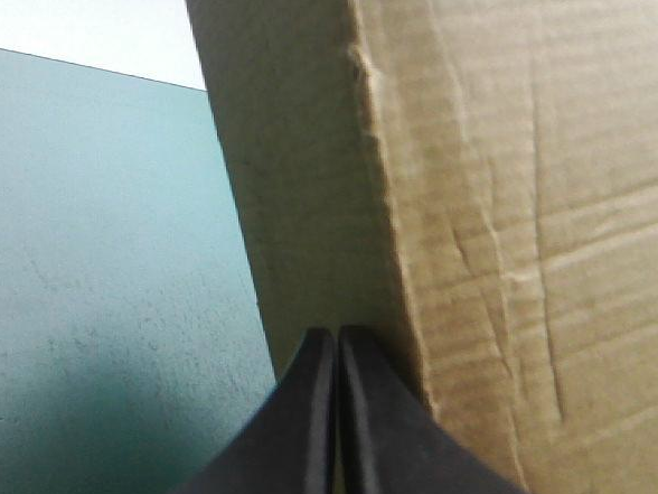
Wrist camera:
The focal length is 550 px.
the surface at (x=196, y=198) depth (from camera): 606 mm
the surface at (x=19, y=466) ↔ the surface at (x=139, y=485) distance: 80 mm
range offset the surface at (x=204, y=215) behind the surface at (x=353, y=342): 491 mm
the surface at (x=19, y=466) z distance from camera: 362 mm
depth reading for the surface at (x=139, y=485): 403 mm
